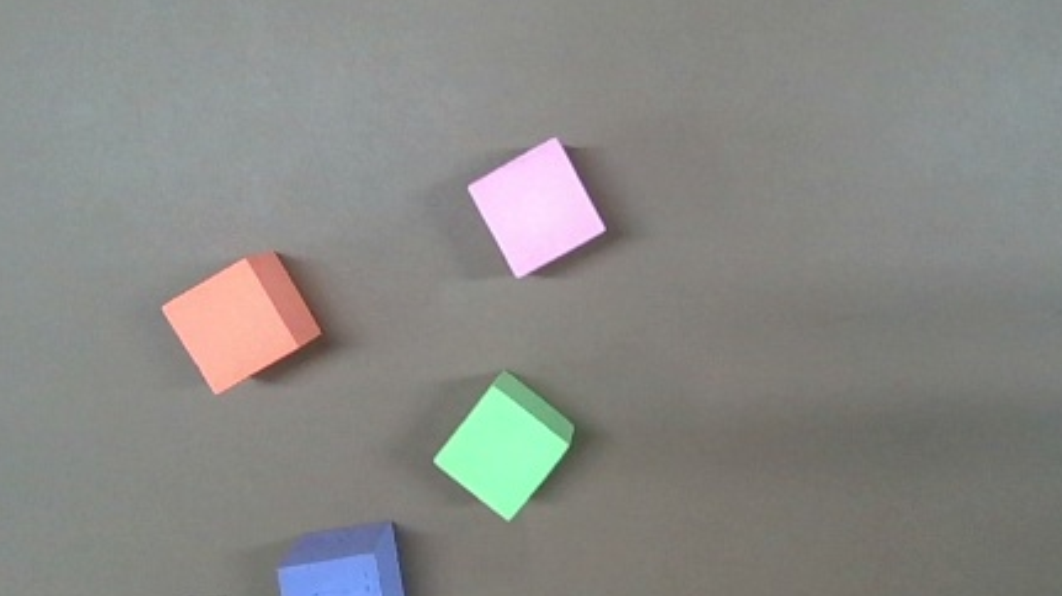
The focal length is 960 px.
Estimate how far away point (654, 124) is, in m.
0.617
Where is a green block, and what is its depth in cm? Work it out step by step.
Position in the image: (508, 444)
Opposite edges: (469, 416), (546, 477)
Size in pixels = sqrt((546 - 469)**2 + (477 - 416)**2) = 98 px
True size ~ 6.0 cm
Distance = focal length * true size / size in pixels = 960 * 6.0 / 98 = 58.8 cm
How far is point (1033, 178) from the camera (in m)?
0.621
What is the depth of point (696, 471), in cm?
64.0
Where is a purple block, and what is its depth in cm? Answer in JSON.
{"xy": [338, 579], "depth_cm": 58.7}
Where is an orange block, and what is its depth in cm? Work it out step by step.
Position in the image: (240, 321)
Opposite edges: (188, 351), (297, 289)
Size in pixels = sqrt((297 - 188)**2 + (351 - 289)**2) = 125 px
True size ~ 7.5 cm
Distance = focal length * true size / size in pixels = 960 * 7.5 / 125 = 57.6 cm
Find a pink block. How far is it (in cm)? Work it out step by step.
Position in the image: (535, 205)
Opposite edges: (513, 162), (561, 256)
Size in pixels = sqrt((561 - 513)**2 + (256 - 162)**2) = 106 px
True size ~ 6.2 cm
Distance = focal length * true size / size in pixels = 960 * 6.2 / 106 = 56.2 cm
